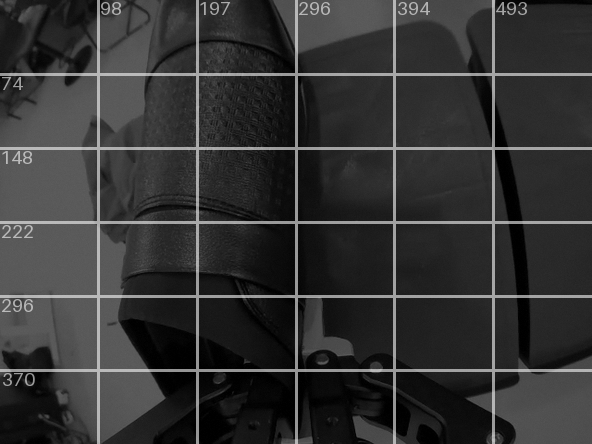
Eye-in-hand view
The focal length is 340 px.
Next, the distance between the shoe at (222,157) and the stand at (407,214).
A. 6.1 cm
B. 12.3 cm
B. 12.3 cm
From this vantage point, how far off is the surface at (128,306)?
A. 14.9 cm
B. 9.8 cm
B. 9.8 cm
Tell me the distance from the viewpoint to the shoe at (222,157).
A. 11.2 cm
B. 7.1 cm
A. 11.2 cm
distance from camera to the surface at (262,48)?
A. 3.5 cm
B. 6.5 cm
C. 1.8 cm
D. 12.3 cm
D. 12.3 cm
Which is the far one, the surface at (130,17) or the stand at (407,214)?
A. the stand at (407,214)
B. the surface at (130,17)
B. the surface at (130,17)
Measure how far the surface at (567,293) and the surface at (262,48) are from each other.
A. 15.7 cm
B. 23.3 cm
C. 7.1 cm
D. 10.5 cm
B. 23.3 cm
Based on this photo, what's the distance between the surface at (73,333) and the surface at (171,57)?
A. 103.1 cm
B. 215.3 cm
B. 215.3 cm
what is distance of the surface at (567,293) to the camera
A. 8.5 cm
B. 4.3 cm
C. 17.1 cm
C. 17.1 cm
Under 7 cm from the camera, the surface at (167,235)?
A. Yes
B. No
B. No
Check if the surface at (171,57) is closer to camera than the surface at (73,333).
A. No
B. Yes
B. Yes
